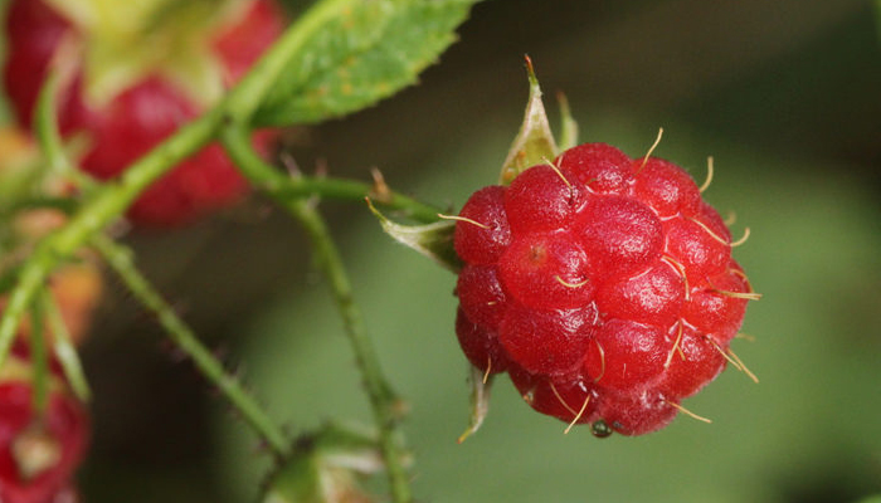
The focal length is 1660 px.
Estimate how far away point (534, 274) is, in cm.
7.7
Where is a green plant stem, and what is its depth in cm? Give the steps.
Location: (190, 342)
Endpoints: (97, 237), (286, 453)
Apparent size = sqrt((286 - 97)^2 + (453 - 237)^2) = 287 px
True size ≈ 1.6 cm
Depth = focal length * true size / apparent size = 1660 * 1.6 / 287 = 9.3 cm
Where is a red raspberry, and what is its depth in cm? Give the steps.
Location: (598, 287)
Endpoints: (462, 209), (739, 365)
Apparent size = sqrt((739 - 462)^2 + (365 - 209)^2) = 318 px
True size ≈ 1.5 cm
Depth = focal length * true size / apparent size = 1660 * 1.5 / 318 = 7.8 cm
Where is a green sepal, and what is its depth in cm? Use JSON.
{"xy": [530, 135], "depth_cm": 8.2}
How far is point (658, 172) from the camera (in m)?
0.080
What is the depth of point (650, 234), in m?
0.078
